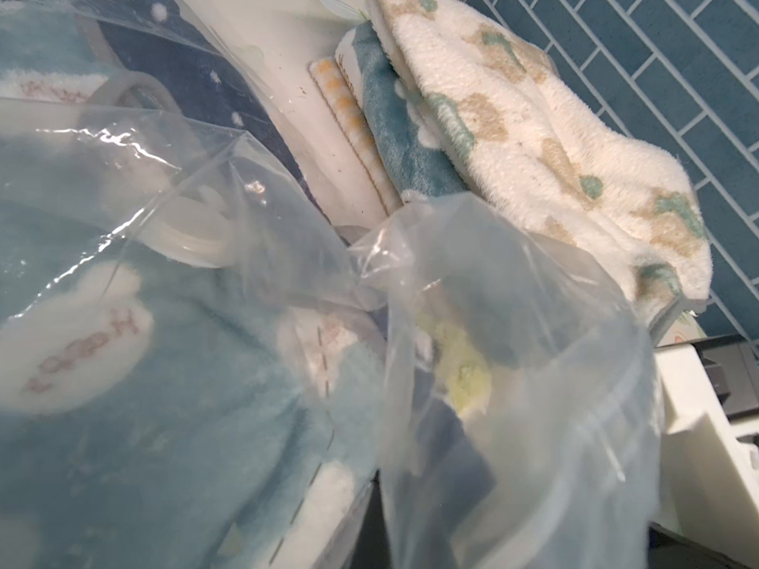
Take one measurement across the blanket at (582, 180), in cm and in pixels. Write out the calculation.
Actual size ≈ 35.7 cm
Endpoints: (367, 6), (708, 283)
Size in the image = √((708 - 367)² + (283 - 6)²) = 439 px
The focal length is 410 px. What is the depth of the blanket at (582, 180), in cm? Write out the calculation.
Distance from the camera = focal length × actual size / size in the image = 410 × 35.7 / 439 = 33.3 cm
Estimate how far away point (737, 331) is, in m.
0.520
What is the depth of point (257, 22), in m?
0.408
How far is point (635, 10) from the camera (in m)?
0.515
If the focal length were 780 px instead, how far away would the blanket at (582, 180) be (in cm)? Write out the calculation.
Distance from the camera = focal length × actual size / size in the image = 780 × 35.7 / 439 = 63.4 cm
